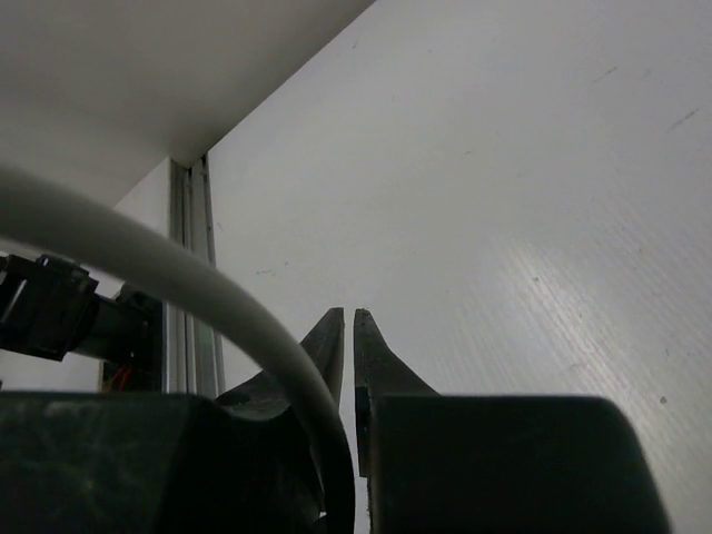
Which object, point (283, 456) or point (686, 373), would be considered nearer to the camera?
point (283, 456)

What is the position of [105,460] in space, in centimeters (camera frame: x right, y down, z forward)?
(-1.8, 1.4, 3.1)

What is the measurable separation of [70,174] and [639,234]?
704mm

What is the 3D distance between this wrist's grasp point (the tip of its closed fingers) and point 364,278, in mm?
186

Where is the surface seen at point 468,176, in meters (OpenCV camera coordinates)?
(0.075, -0.064, 0.320)

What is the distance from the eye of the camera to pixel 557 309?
24.4 centimetres

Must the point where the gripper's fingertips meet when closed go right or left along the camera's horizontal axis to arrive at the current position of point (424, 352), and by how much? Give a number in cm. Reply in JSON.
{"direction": "right", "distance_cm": 4.3}

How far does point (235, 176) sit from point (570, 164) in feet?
1.232

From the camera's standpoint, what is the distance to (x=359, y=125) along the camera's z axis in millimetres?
420

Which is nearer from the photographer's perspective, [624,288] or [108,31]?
[624,288]

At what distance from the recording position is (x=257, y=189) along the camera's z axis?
0.477 meters

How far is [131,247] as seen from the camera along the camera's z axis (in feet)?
0.147

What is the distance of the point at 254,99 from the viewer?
0.610 meters

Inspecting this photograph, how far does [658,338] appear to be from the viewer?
0.693 feet

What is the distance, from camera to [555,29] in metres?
0.332

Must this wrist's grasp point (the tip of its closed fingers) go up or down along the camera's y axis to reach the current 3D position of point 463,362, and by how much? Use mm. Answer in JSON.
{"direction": "down", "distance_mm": 40}

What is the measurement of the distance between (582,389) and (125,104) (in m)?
0.620

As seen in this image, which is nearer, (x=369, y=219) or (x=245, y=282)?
(x=369, y=219)

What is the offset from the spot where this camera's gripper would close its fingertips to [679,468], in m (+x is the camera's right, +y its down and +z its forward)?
(0.141, 0.070, 0.038)

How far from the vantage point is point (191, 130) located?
621mm

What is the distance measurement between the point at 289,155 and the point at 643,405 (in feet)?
1.265

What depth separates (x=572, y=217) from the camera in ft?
0.859

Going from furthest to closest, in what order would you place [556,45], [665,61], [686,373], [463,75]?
[463,75] > [556,45] > [665,61] > [686,373]

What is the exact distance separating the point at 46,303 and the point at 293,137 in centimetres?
28.2

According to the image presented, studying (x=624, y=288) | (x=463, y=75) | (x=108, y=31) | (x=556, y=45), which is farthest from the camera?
(x=108, y=31)

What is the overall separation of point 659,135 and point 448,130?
0.147 meters

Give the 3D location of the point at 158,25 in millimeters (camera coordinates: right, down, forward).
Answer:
(-249, -286, 518)
